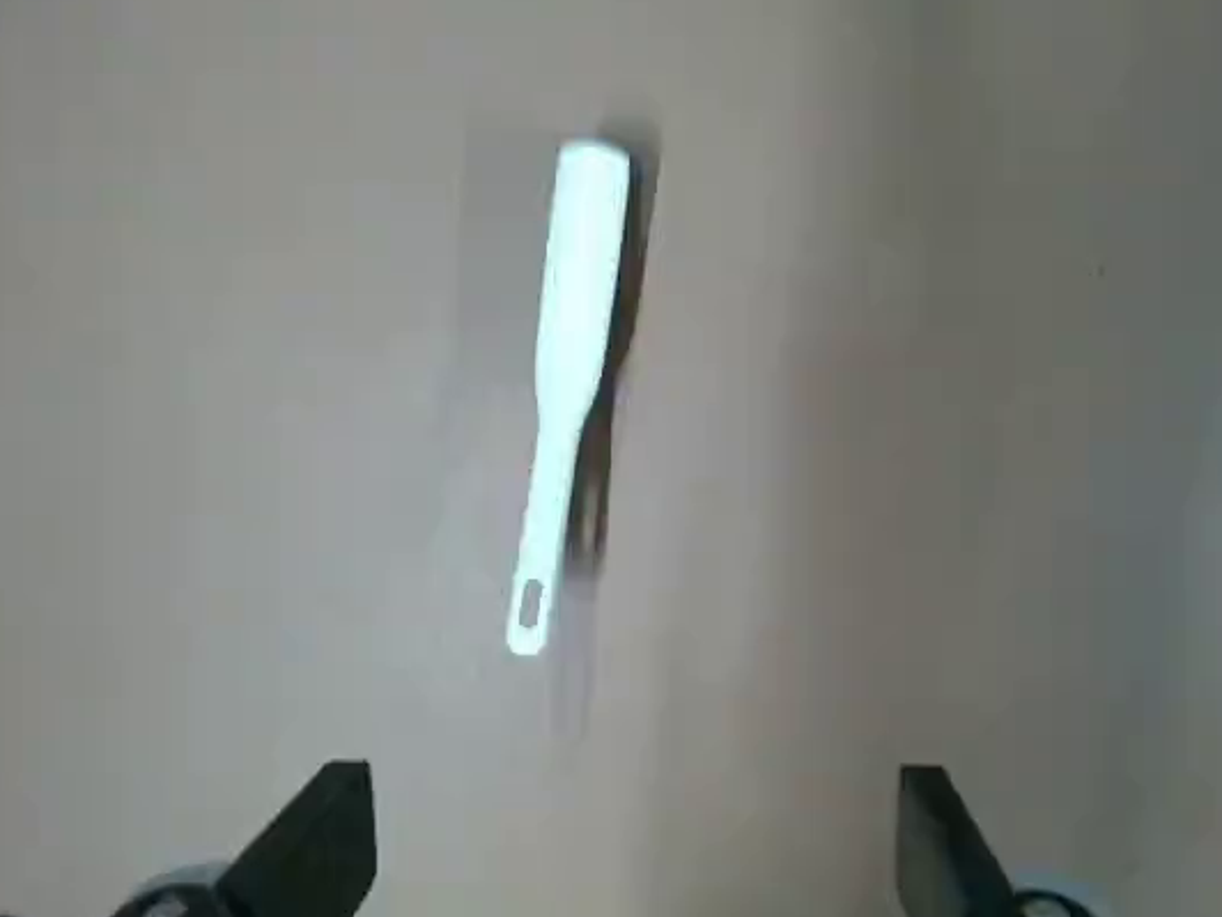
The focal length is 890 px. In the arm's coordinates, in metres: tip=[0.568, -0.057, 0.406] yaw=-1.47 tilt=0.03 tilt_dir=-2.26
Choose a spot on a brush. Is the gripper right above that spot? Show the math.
Brush: pixel (563, 380)
Going straight down, the gripper lands at: (672, 479)
Offset right in the picture ≈ -0.057 m
Offset up in the picture ≈ 0.062 m
Picture right, in the arm's axes = (cos(yaw), sin(yaw)) = (cos(-1.47), sin(-1.47)) = (0.101, -0.995)
Picture up, in the arm's axes = (-sin(yaw), cos(yaw)) = (0.995, 0.101)
Move = offset right * picture right + offset up * picture up = -0.057 * (0.101, -0.995) + 0.062 * (0.995, 0.101) = (0.056, 0.063) m
Goal = tip + move = (0.568, -0.057) + (0.056, 0.063) = (0.624, 0.006) m
Length of the move = sqrt(0.056^2 + 0.063^2) = 0.084 m
Lined up (within 0.02 m)? 0.084 >= 0.02, so no
